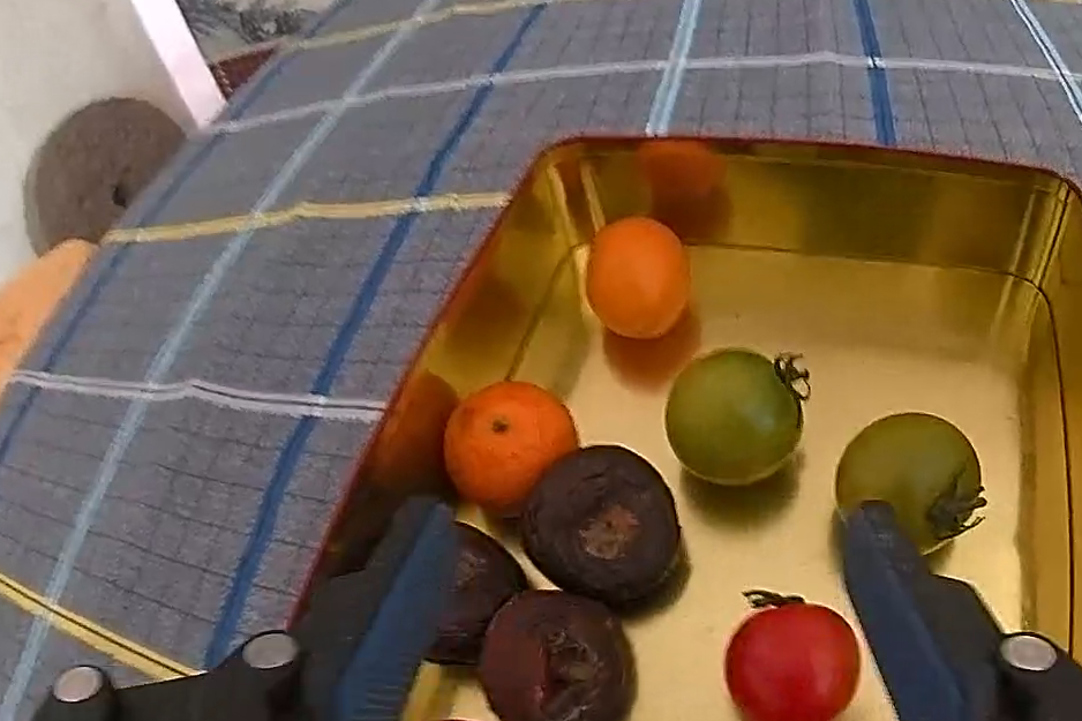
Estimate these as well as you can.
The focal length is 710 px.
In terms of width, is the orange fruit at pixel (639, 277) larger than 6 cm? Write 1 for yes and 0 for no. -> 0
in the photo, does the orange fruit at pixel (639, 277) have to go down or up to get to the dark brown round fruit at pixel (556, 662)? -> down
Which way does the dark purple fruit at pixel (485, 579) have to go in the picture to reach the orange fruit at pixel (639, 277)? Up or down? -> up
When the dark brown round fruit at pixel (556, 662) is moved over to the orange fruit at pixel (639, 277), does it end up farther from the camera or closer to it? -> farther
